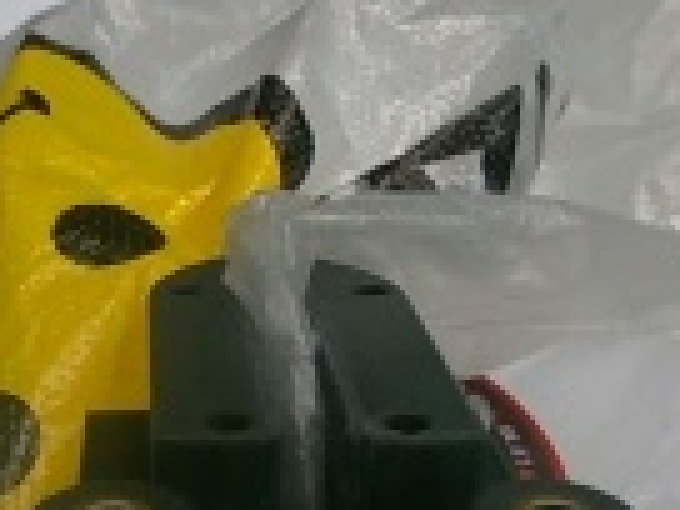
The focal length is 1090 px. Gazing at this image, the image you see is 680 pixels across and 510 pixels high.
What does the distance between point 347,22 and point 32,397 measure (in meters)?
0.091

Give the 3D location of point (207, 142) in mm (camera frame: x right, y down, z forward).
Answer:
(-19, -15, 151)

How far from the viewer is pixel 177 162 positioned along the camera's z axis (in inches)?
5.71

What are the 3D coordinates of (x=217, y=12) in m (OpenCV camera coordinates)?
(-0.019, -0.037, 0.171)

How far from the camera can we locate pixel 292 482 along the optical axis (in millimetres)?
89

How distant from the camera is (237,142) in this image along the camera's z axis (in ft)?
0.503

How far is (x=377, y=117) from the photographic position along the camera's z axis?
0.173 m

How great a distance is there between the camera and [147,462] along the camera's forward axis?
9.0 centimetres

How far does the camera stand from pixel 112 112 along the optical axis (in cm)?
14.9

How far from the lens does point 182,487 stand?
82 mm

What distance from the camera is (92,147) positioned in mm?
142

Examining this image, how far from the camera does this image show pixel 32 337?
114 millimetres

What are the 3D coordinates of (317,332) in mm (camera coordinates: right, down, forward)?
(-2, 7, 98)

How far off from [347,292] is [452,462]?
0.097ft
